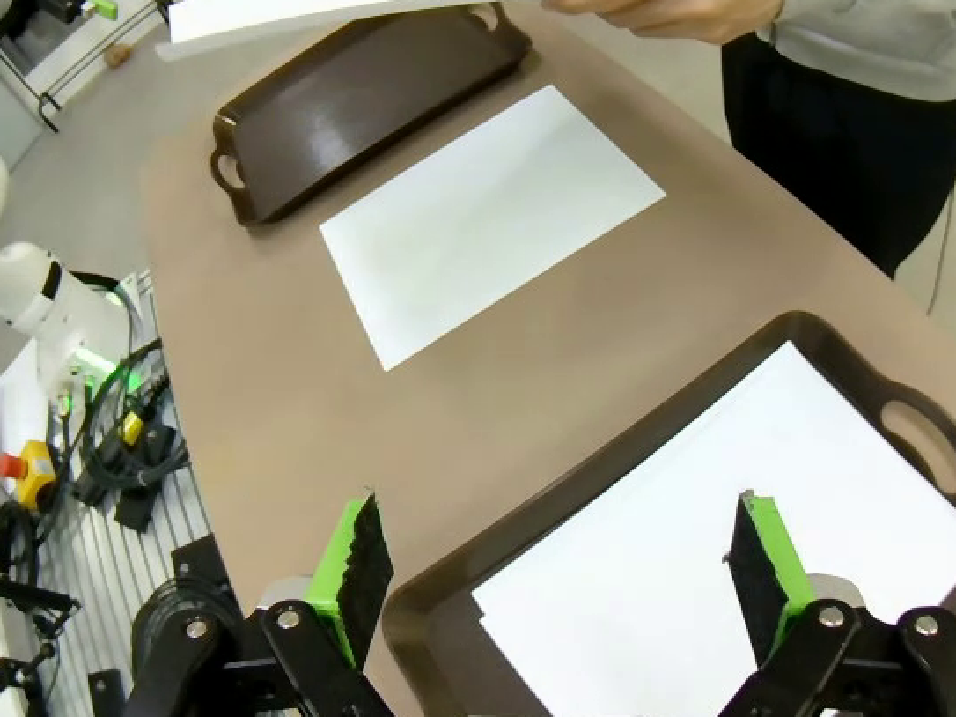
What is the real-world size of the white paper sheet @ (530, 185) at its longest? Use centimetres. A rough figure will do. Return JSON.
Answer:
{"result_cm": 29}
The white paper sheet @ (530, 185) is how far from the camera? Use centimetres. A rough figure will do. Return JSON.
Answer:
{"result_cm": 60}
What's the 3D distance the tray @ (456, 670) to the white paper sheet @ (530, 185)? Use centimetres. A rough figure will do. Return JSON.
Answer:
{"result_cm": 43}
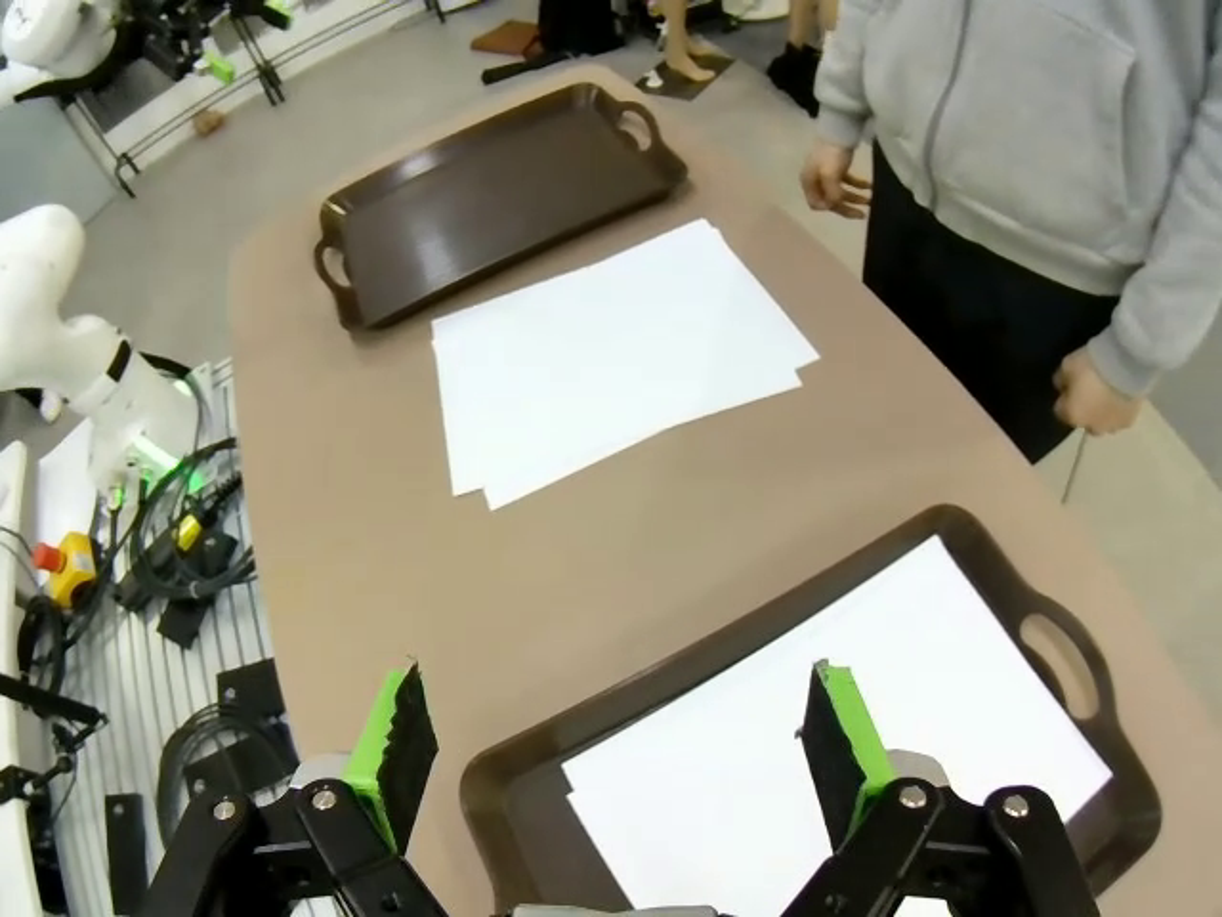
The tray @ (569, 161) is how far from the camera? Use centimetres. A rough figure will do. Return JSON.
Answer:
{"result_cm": 75}
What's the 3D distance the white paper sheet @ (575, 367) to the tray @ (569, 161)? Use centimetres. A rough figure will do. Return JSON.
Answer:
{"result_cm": 31}
